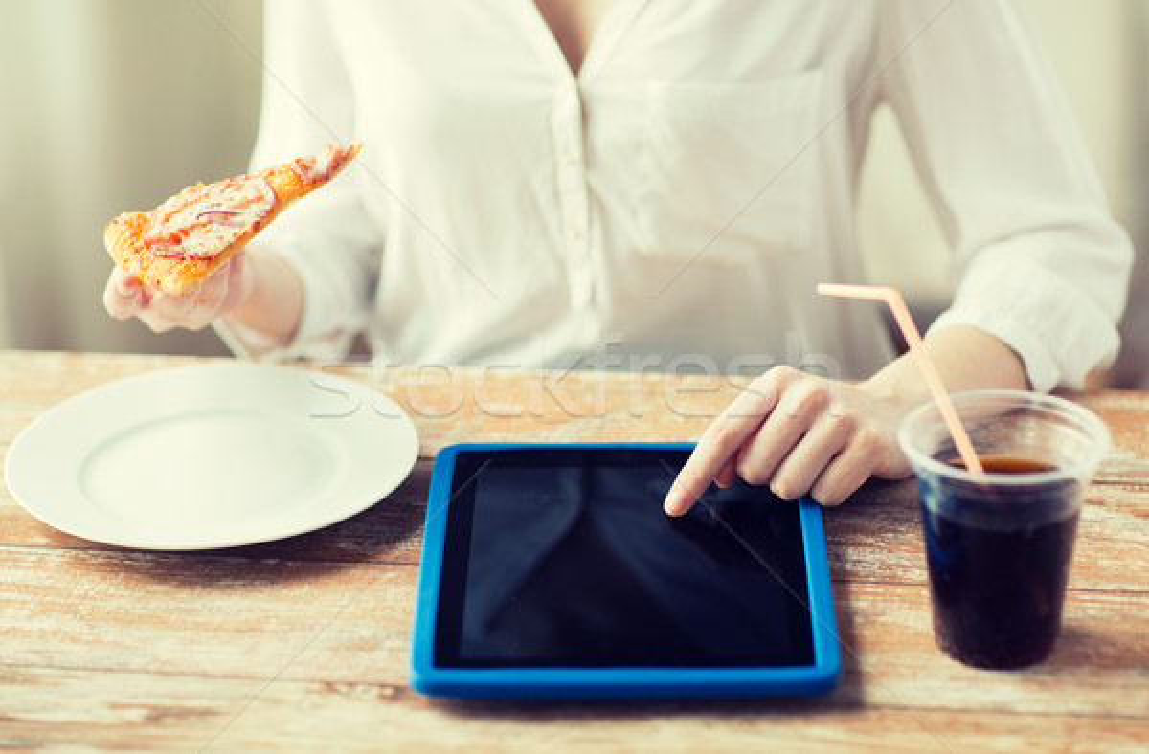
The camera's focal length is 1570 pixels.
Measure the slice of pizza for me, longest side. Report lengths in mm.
approximately 160 millimetres
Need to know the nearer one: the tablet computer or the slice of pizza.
the tablet computer
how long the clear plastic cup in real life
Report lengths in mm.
approximately 124 millimetres
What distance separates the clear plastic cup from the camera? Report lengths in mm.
approximately 686 millimetres
